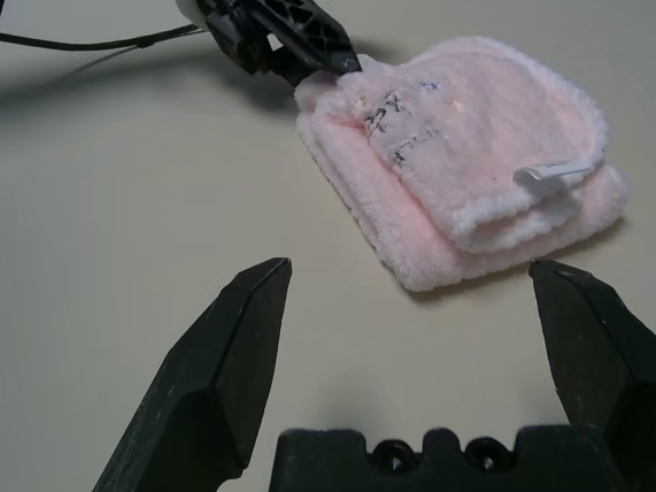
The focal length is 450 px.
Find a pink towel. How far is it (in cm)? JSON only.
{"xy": [434, 146], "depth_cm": 21.7}
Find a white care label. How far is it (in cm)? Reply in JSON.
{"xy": [549, 169], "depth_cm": 20.4}
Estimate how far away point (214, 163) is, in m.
0.251
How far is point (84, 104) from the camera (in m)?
0.287
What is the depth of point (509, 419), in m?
0.159
